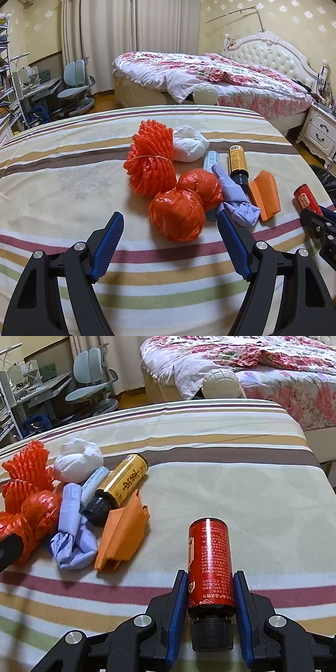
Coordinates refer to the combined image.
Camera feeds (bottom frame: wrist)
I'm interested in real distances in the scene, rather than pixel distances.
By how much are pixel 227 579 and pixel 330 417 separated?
814 millimetres

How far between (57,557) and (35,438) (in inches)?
15.39

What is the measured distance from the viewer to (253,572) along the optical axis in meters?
0.125

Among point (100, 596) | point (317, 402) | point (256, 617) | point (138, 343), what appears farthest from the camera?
point (138, 343)

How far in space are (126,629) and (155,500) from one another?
4.82 inches

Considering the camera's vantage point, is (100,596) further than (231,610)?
Yes

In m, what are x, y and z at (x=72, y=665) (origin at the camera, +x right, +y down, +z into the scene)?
(-0.033, 0.049, 0.054)

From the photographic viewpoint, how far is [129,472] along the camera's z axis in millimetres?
191

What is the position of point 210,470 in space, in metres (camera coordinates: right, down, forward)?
(0.037, -0.030, 0.201)

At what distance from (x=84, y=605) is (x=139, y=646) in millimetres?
78

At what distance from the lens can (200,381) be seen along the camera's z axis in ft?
1.796

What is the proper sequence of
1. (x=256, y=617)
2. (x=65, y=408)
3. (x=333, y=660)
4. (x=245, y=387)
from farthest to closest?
1. (x=65, y=408)
2. (x=245, y=387)
3. (x=256, y=617)
4. (x=333, y=660)

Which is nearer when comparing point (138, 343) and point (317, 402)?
point (317, 402)

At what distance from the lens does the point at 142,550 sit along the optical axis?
0.501 ft

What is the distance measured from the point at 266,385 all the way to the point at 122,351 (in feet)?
7.910

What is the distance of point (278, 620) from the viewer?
0.223 ft

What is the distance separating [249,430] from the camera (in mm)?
247

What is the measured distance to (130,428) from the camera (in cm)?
30.5

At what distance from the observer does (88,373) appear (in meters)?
2.063

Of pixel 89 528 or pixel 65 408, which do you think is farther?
pixel 65 408

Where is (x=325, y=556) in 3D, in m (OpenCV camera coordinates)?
(0.101, 0.033, 0.120)

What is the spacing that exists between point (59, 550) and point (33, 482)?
0.090 metres

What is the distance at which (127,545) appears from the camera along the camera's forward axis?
0.477 feet
